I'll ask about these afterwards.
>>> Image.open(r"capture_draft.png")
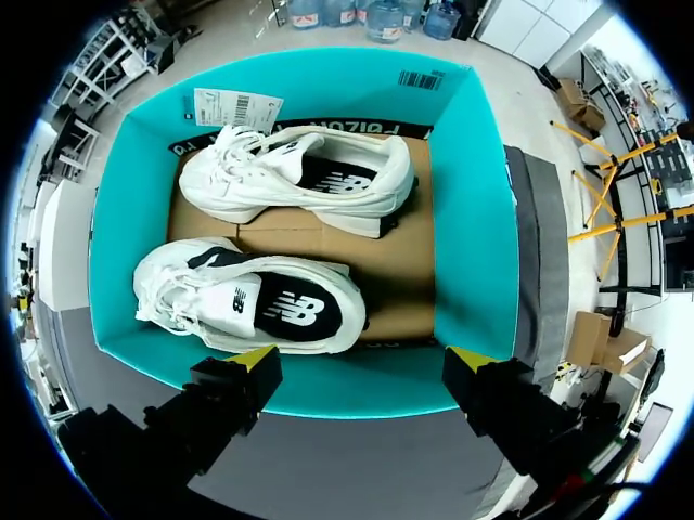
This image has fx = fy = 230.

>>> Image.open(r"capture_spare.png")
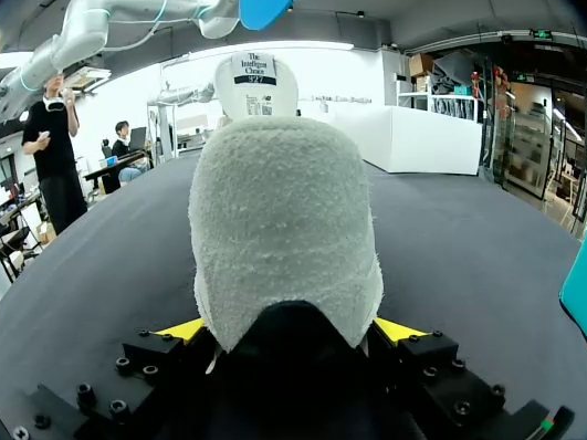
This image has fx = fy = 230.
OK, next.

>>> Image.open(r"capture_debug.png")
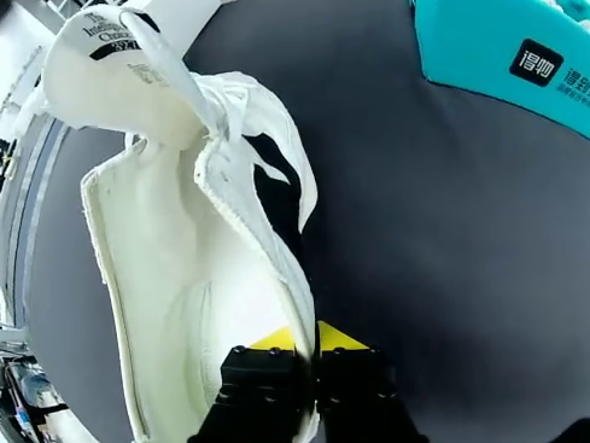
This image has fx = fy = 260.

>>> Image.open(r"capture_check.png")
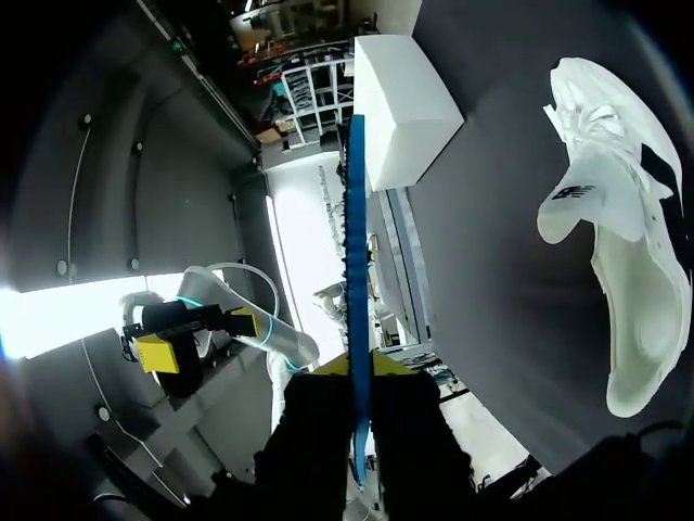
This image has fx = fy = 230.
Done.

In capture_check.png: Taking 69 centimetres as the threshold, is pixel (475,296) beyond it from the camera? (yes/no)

no

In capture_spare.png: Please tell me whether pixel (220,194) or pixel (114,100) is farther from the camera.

Pixel (114,100), I'd say.

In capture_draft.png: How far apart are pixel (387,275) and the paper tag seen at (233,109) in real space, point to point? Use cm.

approx 27.7 centimetres

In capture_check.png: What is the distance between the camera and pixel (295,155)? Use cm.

Estimated at 445.7 centimetres.

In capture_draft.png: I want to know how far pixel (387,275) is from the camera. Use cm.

About 27.0 centimetres from the camera.

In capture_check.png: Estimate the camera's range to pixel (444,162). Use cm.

Close to 46.9 centimetres.

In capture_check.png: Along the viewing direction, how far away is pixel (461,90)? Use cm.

Its depth is about 29.5 centimetres.

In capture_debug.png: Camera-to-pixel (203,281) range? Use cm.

I'd say 14.8 centimetres.

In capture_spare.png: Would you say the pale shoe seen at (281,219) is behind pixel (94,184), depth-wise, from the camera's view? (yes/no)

no

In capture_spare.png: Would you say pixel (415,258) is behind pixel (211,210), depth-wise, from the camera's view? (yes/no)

yes

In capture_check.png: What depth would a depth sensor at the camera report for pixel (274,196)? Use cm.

It's 462.5 centimetres away.

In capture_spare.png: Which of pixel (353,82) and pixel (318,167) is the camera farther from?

That would be pixel (353,82).

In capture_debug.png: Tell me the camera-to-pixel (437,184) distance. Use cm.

Close to 20.9 centimetres.

